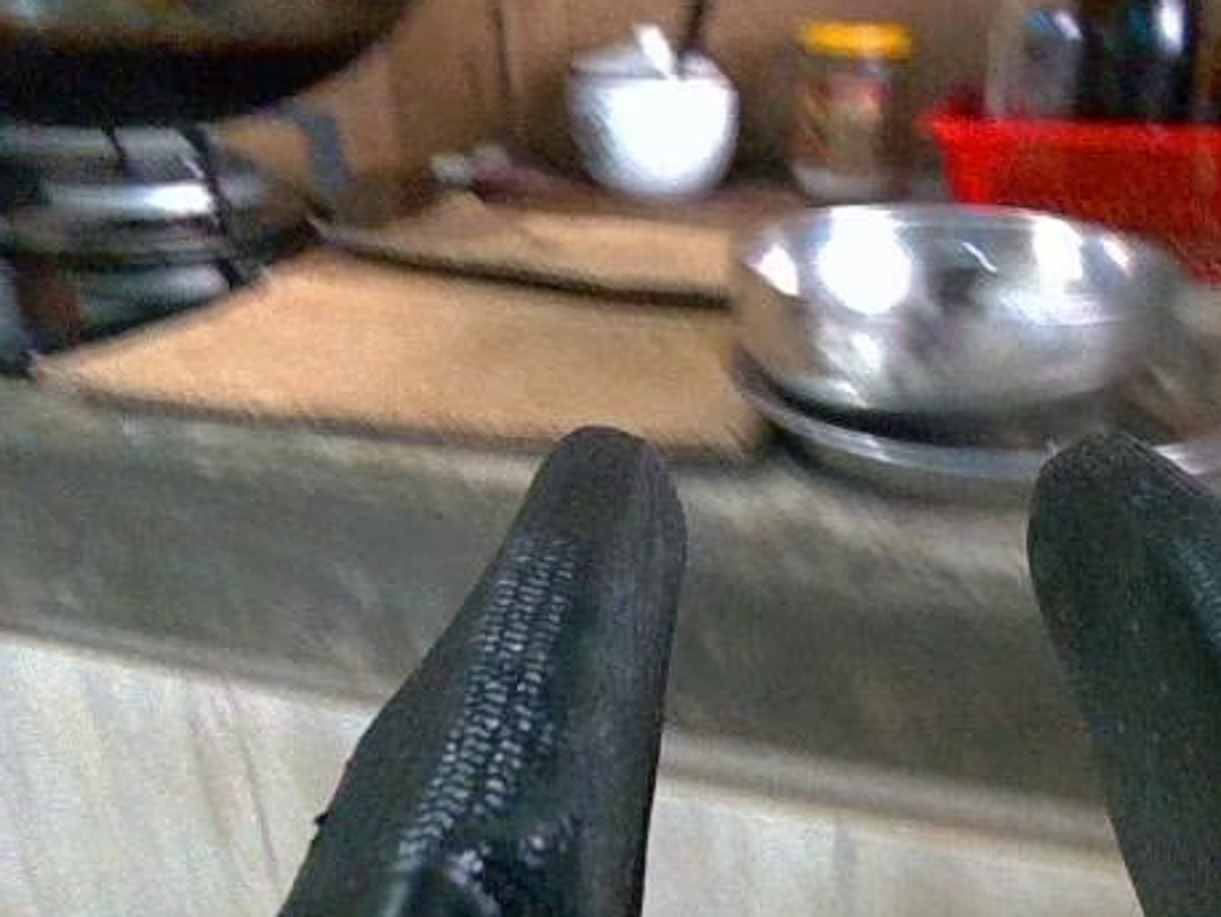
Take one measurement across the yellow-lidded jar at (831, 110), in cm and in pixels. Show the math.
Actual size ≈ 7.0 cm
Edge pixels: (794, 109), (898, 114)
Size in the image = √((898 - 794)² + (114 - 109)²) = 104 px
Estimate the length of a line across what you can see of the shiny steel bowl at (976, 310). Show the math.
Actual size ≈ 13.4 cm
Edge pixels: (737, 310), (1171, 310)
Size in the image = 1171 - 737 = 434 px
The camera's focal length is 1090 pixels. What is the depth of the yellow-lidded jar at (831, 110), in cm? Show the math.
Depth = focal length × actual size / size in the image = 1090 × 7.0 / 104 = 73.4 cm
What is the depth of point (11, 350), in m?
0.430
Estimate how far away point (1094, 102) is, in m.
0.602
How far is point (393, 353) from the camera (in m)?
0.438
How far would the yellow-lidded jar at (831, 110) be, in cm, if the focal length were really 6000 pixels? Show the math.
Depth = focal length × actual size / size in the image = 6000 × 7.0 / 104 = 403.8 cm
